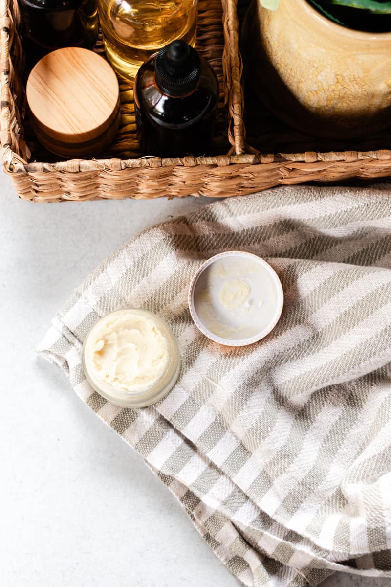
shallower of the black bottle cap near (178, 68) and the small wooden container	the black bottle cap
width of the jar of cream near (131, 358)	2.4 inches
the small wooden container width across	2.2 inches
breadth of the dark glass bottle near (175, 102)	1.9 inches
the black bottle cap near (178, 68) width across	1.0 inches
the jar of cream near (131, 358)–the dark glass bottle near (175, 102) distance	6.2 inches
